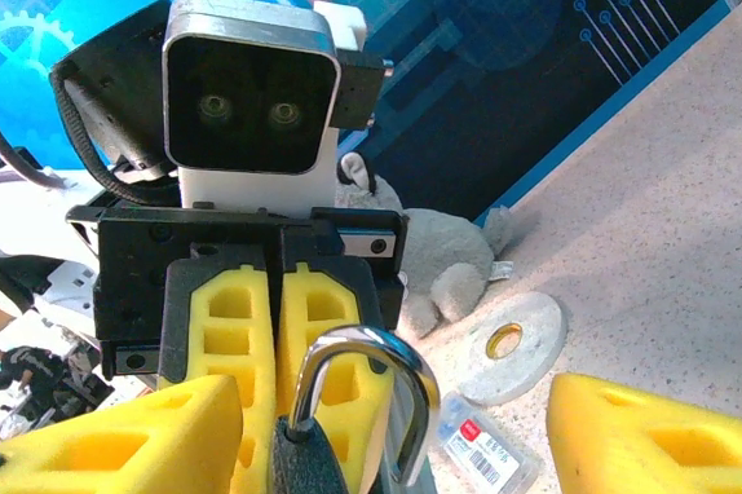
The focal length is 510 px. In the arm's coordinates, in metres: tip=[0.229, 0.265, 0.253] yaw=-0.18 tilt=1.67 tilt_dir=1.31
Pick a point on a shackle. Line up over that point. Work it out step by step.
Shackle: at (371, 349)
Spot straight below the gripper: (393, 400)
Error right in the picture ≈ 0.005 m (as if seen from straight overhead; perspective puts the point's pixel left of the landing spot)
Error up in the picture ≈ -0.002 m
Picture right, in the arm's axes = (cos(yaw), sin(yaw)) = (cos(-0.18), sin(-0.18)) = (0.984, -0.179)
Picture up, in the arm's axes = (-sin(yaw), cos(yaw)) = (0.179, 0.984)
Move = error right × picture right + error up × picture up = 0.005 × (0.984, -0.179) + (-0.002) × (0.179, 0.984) = (0.005, -0.003) m
Goal = tip + move = (0.229, 0.265) + (0.005, -0.003) = (0.234, 0.262) m
Distance to move = √(0.005² + (-0.003)²) = 0.006 m
Lined up already (within 0.02 m)? 0.006 < 0.02, so yes
